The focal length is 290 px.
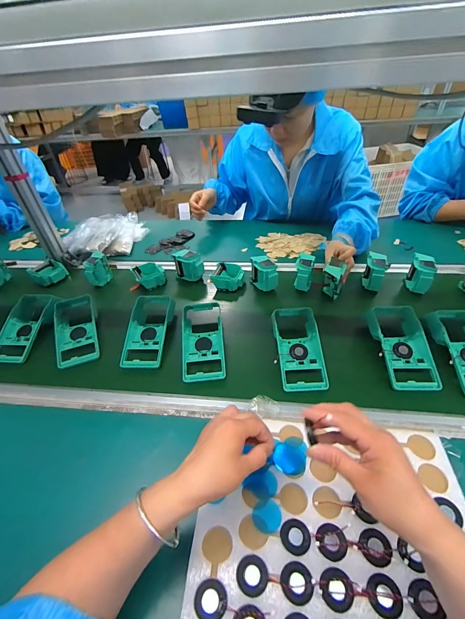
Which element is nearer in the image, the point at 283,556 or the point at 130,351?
the point at 283,556

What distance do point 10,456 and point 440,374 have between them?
758 millimetres

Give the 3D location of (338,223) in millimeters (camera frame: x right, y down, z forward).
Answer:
(296, -239, 813)

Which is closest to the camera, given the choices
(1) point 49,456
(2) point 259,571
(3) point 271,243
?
(2) point 259,571

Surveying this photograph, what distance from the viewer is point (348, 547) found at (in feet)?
1.091

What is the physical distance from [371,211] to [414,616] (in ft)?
2.724

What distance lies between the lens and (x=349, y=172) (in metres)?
0.876

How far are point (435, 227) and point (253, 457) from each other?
3.415ft

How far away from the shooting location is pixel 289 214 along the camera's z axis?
1029mm

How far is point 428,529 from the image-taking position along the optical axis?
232 millimetres

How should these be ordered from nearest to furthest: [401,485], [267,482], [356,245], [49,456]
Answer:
[401,485], [267,482], [49,456], [356,245]

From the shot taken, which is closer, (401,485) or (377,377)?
(401,485)

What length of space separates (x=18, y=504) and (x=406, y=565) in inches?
21.35

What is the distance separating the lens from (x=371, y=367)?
553 mm

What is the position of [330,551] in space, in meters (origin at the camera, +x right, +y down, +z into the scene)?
(0.111, 0.273, 0.329)

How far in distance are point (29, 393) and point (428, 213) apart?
4.030 feet

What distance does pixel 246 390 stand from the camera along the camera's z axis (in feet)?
1.836

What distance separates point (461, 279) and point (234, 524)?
0.755 m

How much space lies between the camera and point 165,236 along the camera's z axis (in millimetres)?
1040

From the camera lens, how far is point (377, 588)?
12.08 inches

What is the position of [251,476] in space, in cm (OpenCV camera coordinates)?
(2.6, 22.2, 38.8)

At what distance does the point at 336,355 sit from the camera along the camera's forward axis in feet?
1.868

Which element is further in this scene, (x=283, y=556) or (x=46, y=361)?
(x=46, y=361)
